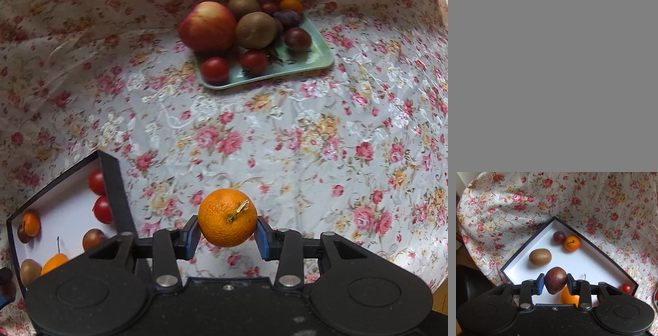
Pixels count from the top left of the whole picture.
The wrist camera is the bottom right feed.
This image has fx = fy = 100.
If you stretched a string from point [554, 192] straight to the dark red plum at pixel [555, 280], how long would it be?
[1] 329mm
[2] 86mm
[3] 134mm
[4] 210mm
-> [4]
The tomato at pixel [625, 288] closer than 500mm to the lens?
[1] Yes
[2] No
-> [1]
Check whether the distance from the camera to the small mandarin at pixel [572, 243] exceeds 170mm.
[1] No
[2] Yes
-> [2]
